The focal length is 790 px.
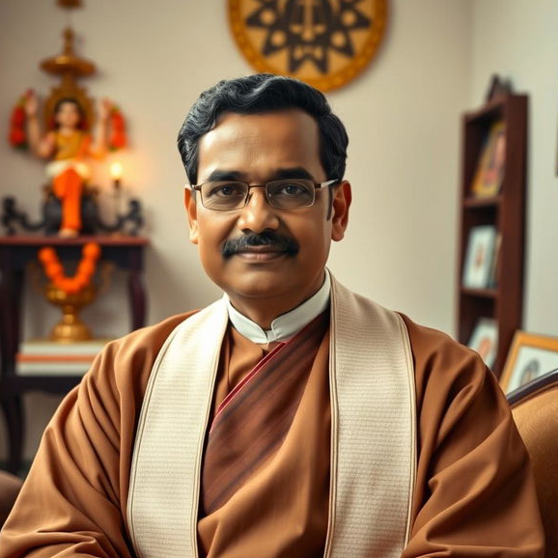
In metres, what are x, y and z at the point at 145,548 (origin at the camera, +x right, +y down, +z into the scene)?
(-0.25, 0.51, 1.48)

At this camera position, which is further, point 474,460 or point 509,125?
point 509,125

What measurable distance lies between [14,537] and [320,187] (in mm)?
848

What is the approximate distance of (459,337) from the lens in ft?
13.7

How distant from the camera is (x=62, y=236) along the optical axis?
3.99 m

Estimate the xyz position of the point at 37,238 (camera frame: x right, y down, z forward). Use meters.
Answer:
(-1.21, -0.20, 3.93)

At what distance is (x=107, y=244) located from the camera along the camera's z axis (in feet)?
13.2

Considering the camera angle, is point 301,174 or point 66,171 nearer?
point 301,174

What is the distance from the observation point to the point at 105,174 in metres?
4.32

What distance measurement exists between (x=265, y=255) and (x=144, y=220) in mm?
2967

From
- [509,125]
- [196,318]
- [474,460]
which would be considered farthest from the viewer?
[509,125]

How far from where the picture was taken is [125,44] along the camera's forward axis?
427 cm

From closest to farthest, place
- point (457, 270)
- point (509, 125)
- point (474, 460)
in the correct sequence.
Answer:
1. point (474, 460)
2. point (509, 125)
3. point (457, 270)

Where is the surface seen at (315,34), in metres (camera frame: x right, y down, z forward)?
(0.20, -1.35, 4.34)

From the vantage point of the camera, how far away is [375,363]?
1.54m

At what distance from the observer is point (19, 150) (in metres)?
4.25

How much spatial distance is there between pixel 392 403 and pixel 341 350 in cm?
15

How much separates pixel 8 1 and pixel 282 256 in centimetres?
344

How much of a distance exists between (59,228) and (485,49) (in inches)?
95.7

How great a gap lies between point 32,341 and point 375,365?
9.46ft

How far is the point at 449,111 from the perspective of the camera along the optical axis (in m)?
4.40

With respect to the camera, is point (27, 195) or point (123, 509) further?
point (27, 195)

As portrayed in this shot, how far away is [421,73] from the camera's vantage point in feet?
14.4
